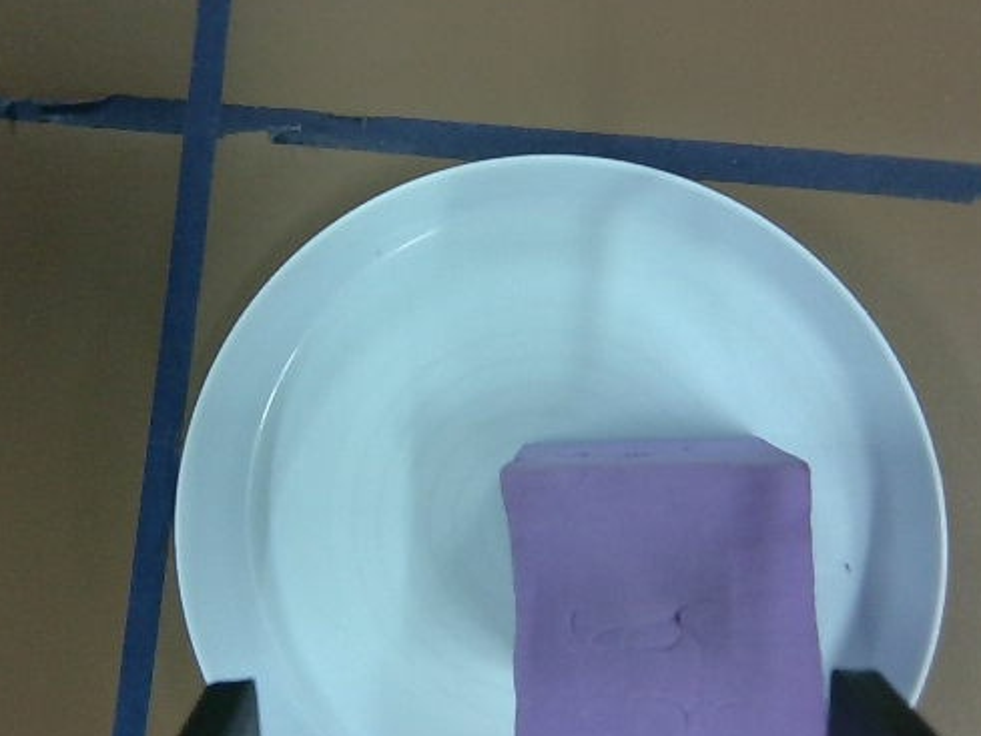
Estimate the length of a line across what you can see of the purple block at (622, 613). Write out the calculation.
Actual span: about 5.7 cm
Opposite edges: (519, 619), (813, 603)
Span in pixels = sqrt((813 - 519)^2 + (619 - 603)^2) = 294 px
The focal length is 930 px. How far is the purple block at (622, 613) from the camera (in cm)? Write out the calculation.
Depth = focal length * actual span / span in pixels = 930 * 5.7 / 294 = 18.0 cm
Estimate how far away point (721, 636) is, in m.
0.18
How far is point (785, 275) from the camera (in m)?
0.23
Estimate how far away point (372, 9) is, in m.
0.26
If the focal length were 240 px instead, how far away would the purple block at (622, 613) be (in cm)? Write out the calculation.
Depth = focal length * actual span / span in pixels = 240 * 5.7 / 294 = 4.7 cm
